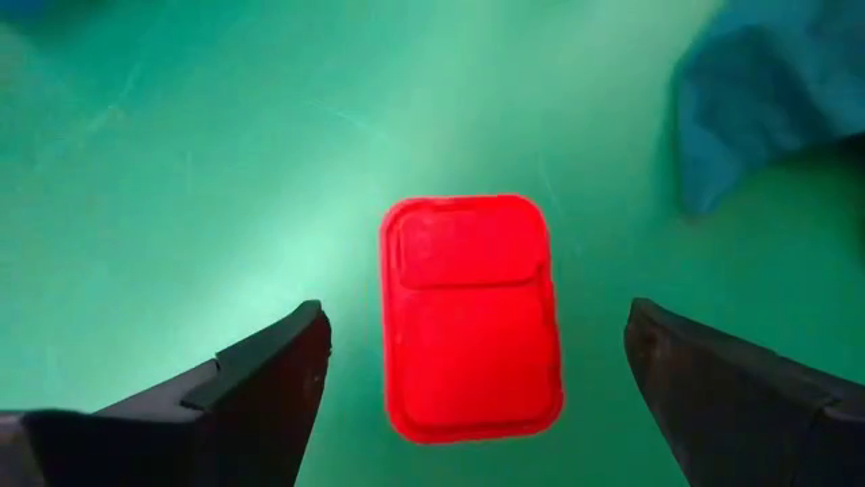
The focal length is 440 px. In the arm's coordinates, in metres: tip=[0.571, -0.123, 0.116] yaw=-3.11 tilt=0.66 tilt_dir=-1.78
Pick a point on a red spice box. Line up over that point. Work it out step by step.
Red spice box: pixel (473, 356)
Where the gripper would land: (470, 326)
Offset right in the image ≈ 0.001 m
Offset up in the image ≈ -0.008 m
Image right, in the arm's axes = (cos(yaw), sin(yaw)) = (cos(-3.11), sin(-3.11)) = (-1.000, -0.032)
Image up, in the arm's axes = (-sin(yaw), cos(yaw)) = (0.032, -1.000)
Move = offset right × image right + offset up × image up = 0.001 × (-1.000, -0.032) + (-0.008) × (0.032, -1.000) = (-0.001, 0.008) m
New position = tip + move = (0.571, -0.123) + (-0.001, 0.008) = (0.570, -0.115) m
Distance to move = √((-0.001)² + 0.008²) = 0.008 m
Lined up already (within 0.02 m)? 0.008 < 0.02, so yes
